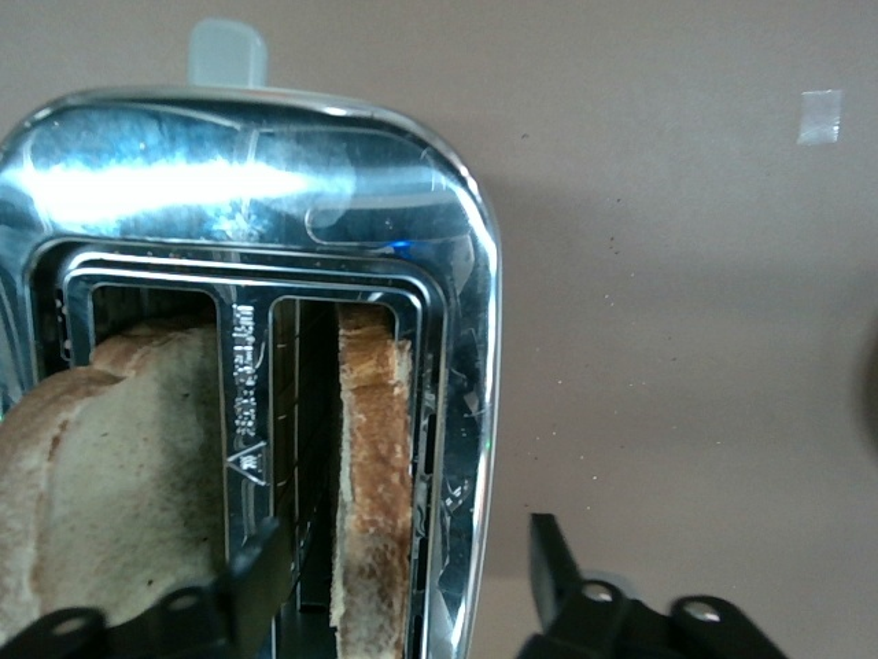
Which side of the image is free of the toaster, right or left? Answer: right
Would turning the camera left swing it away from or toward the toaster? Answer: toward
